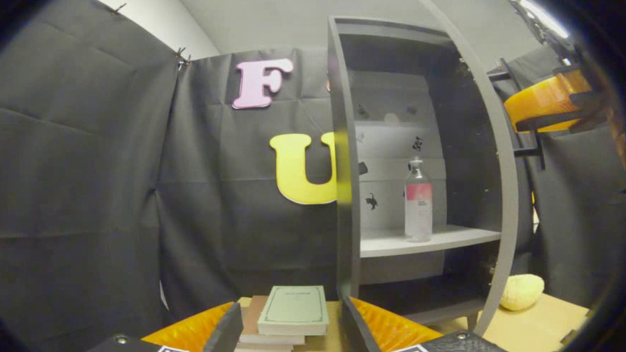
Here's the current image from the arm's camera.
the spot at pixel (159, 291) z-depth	720 mm
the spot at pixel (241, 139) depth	960 mm
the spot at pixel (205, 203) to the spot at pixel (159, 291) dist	531 mm
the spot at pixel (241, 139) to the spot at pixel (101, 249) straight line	779 mm
